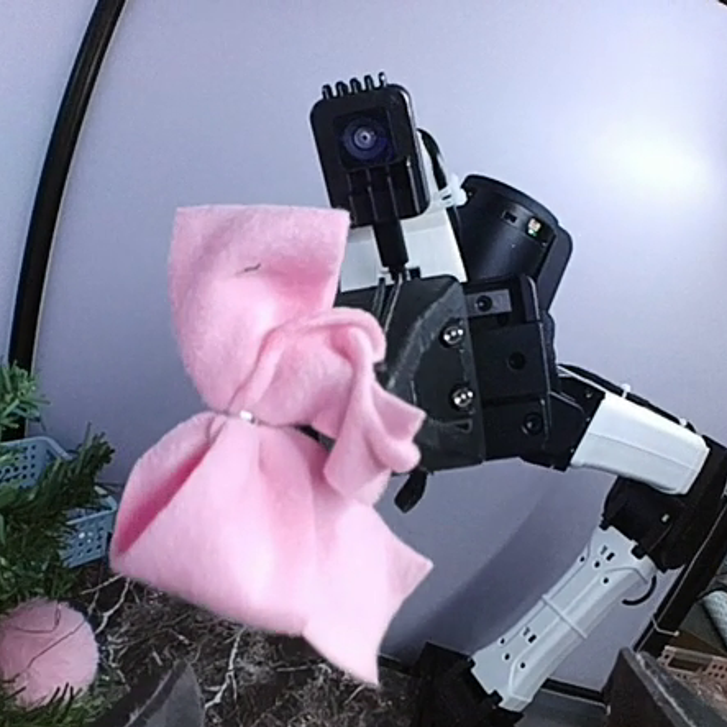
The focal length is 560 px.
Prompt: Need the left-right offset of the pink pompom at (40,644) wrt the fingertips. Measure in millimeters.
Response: To be in line with the pink pompom at (40,644), the fingertips should slide 163mm left.

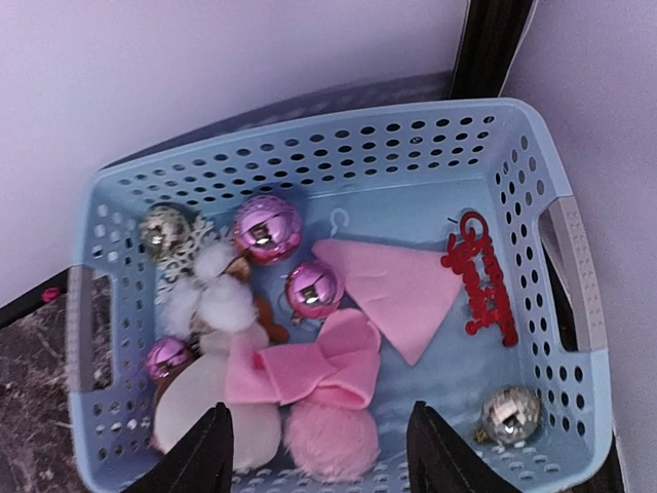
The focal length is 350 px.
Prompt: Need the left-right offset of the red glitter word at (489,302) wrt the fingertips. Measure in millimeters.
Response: To be in line with the red glitter word at (489,302), the fingertips should slide 115mm right.

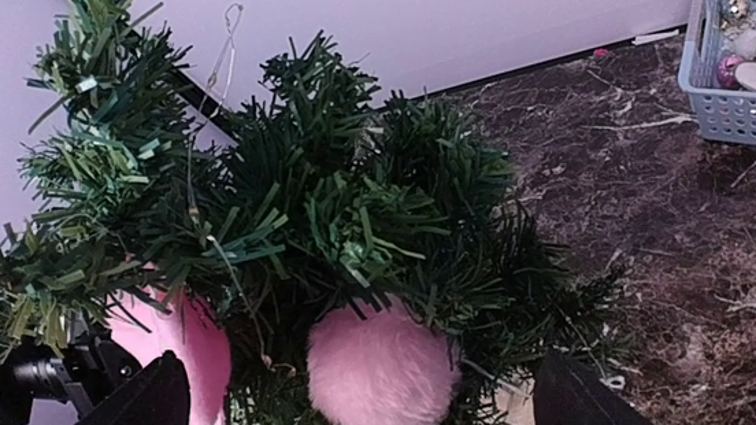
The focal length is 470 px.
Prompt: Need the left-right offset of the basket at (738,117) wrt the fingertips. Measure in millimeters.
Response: To be in line with the basket at (738,117), the fingertips should slide 335mm right.

